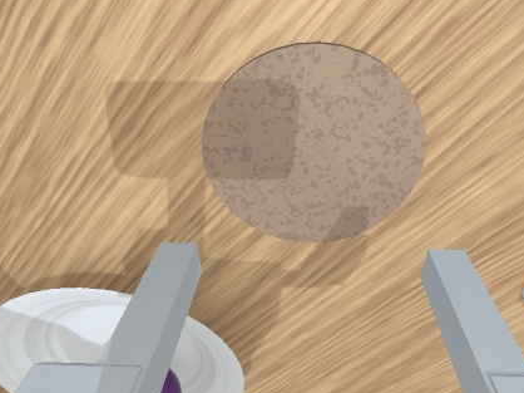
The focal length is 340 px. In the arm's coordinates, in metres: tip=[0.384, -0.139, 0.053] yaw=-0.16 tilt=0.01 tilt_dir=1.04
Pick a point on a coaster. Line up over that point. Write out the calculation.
Coaster: pixel (314, 142)
Going straight down, the gripper lands at: (309, 161)
Error right in the image ≈ 0.002 m
Error up in the image ≈ 0.008 m
Image right, in the arm's axes = (cos(yaw), sin(yaw)) = (cos(-0.16), sin(-0.16)) = (0.987, -0.159)
Image up, in the arm's axes = (-sin(yaw), cos(yaw)) = (0.159, 0.987)
Move = error right × image right + error up × image up = 0.002 × (0.987, -0.159) + 0.008 × (0.159, 0.987) = (0.003, 0.008) m
New position = tip + move = (0.384, -0.139) + (0.003, 0.008) = (0.387, -0.131) m
Length of the move = √(0.003² + 0.008²) = 0.009 m
Lined up before the move (within 0.02 m)? 0.009 < 0.02, so yes
